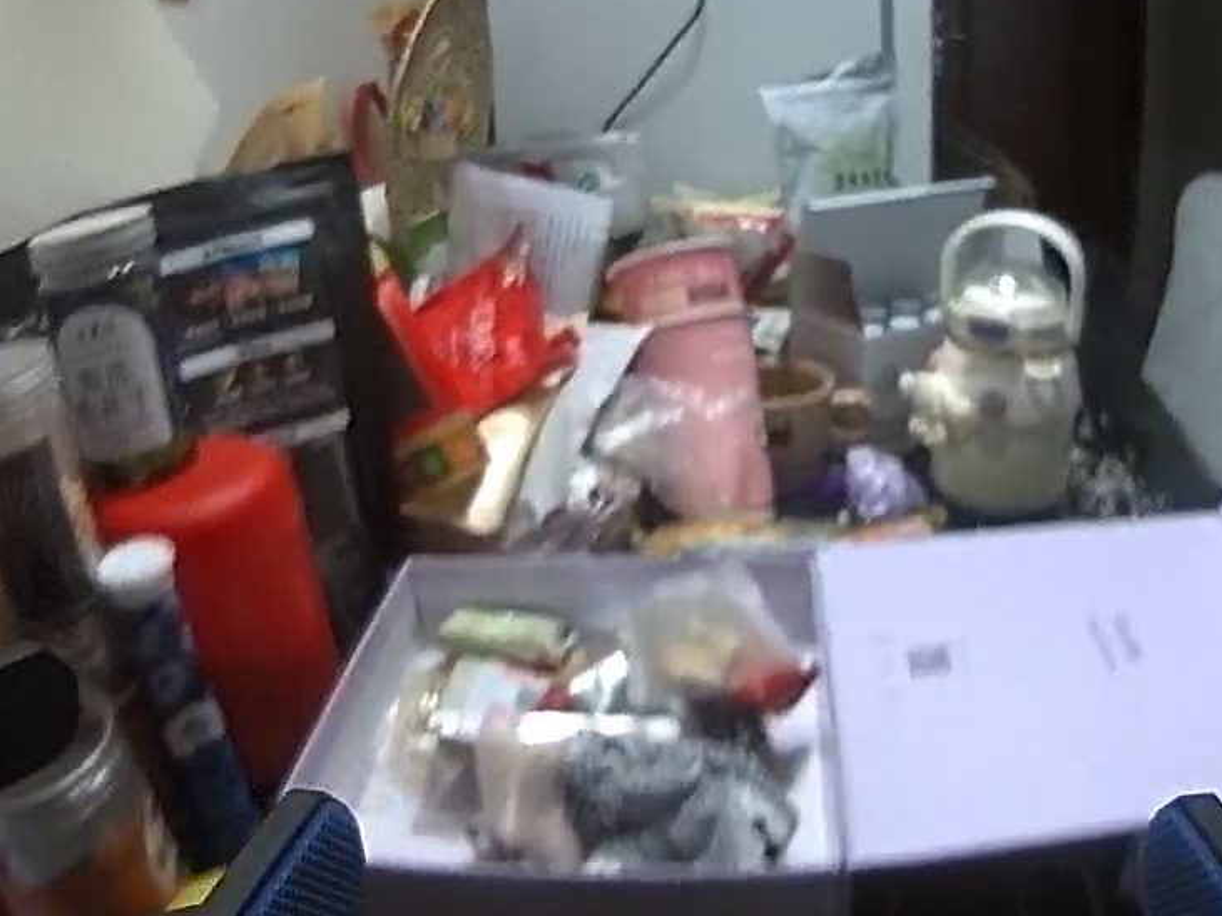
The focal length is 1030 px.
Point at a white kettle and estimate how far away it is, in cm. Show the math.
Location: (992, 402)
Edges: (929, 359), (1078, 367)
Span in the image = √((1078 - 929)² + (367 - 359)²) = 149 px
Actual span ≈ 9.8 cm
Distance = focal length × actual span / span in the image = 1030 × 9.8 / 149 = 67.7 cm
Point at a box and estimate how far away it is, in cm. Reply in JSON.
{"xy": [1020, 689], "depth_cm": 41.1}
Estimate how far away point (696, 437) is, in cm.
58.2
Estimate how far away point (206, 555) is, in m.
0.397
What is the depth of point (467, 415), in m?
0.547
